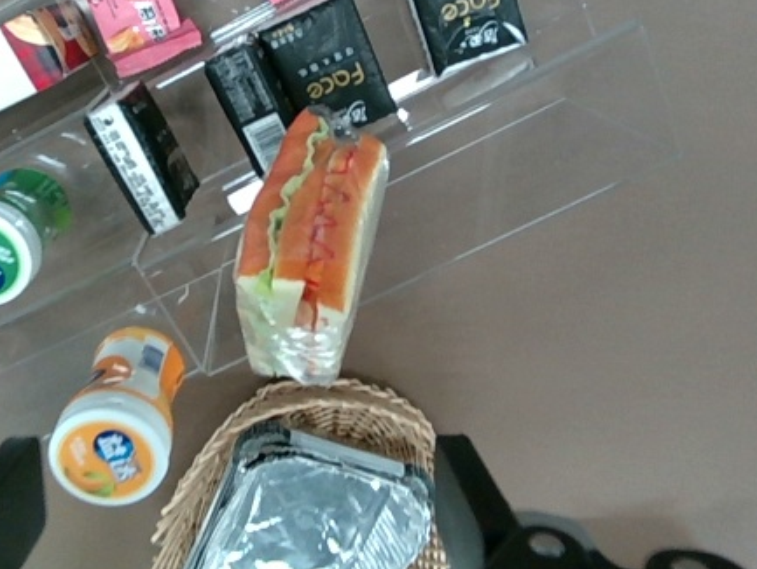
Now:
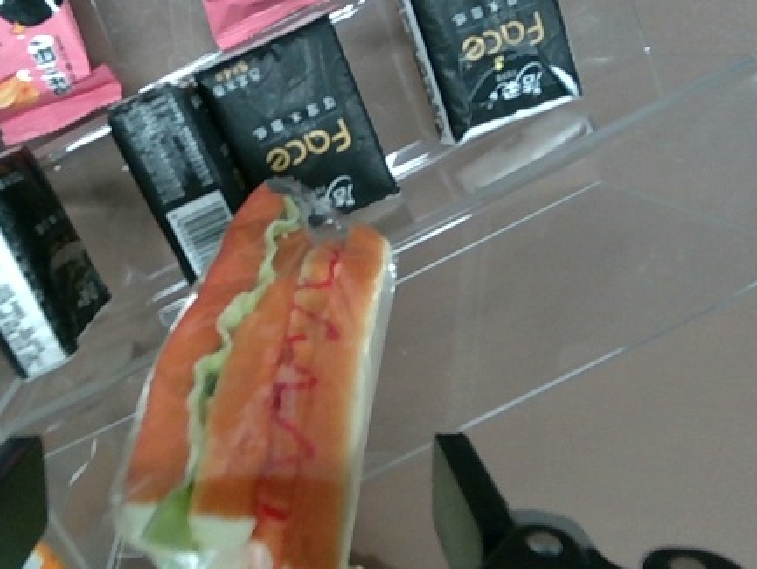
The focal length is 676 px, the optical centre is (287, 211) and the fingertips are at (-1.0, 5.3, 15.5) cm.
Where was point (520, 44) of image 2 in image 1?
[482, 8]
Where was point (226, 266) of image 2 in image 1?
[283, 161]
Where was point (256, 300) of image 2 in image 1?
[302, 180]
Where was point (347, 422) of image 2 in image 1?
[352, 242]
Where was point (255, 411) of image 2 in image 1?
[303, 236]
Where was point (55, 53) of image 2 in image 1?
[155, 11]
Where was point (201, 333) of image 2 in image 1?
[272, 197]
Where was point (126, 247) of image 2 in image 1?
[204, 150]
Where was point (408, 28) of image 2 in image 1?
out of view
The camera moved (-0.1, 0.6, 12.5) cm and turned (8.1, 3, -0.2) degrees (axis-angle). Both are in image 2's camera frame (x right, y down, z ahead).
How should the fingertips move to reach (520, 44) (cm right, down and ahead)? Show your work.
Match in image 1: (482, 8)
Lens distortion: small
With the camera's turn undone = (482, 8) rotated by (-8.1, -3, 0.2) degrees = (439, 111)
Parallax in x = 439 - 520 = -81 px
Pixels from centre = 439 - 287 = 152 px
Depth = (focal length * move right - pixels from centre * move ahead) / parallax = (676 * (-0.1) - 152 * 12.5) / (-81) = (-67.6 - 1900) / (-81) = -1967.6 / (-81) = 24.3 cm
Right of the camera = (x - centre x) * depth / focal length = (520 - 287) * 24.3 / 676 = 8.4 cm
Down from the camera = (y - centre y) * depth / focal length = (44 - 211) * 24.3 / 676 = -6.0 cm
From the fingertips = (right, down, depth) - fingertips = (8.4, -6.0, 24.3) - (-1.0, 5.3, 15.5) = (9.4, -11.3, 8.8) cm
Is that point where the fingertips would close? no
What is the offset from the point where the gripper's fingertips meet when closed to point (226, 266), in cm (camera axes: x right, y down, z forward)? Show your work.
Match in image 1: (283, 161)
Lens distortion: small
With the camera's turn undone = (283, 161) rotated by (-8.1, -3, 0.2) degrees = (248, 257)
Parallax in x = 248 - 226 = 22 px
Pixels from centre = 248 - 287 = -39 px
Depth = (focal length * move right - pixels from centre * move ahead) / parallax = (676 * (-0.1) - (-39) * 12.5) / 22 = (-67.6 - (-487.5)) / 22 = 419.9 / 22 = 19.1 cm
Right of the camera = (x - centre x) * depth / focal length = (226 - 287) * 19.1 / 676 = -1.7 cm
Down from the camera = (y - centre y) * depth / focal length = (266 - 211) * 19.1 / 676 = 1.6 cm
From the fingertips = (right, down, depth) - fingertips = (-1.7, 1.6, 19.1) - (-1.0, 5.3, 15.5) = (-0.7, -3.7, 3.6) cm
Is that point where the fingertips would close? no
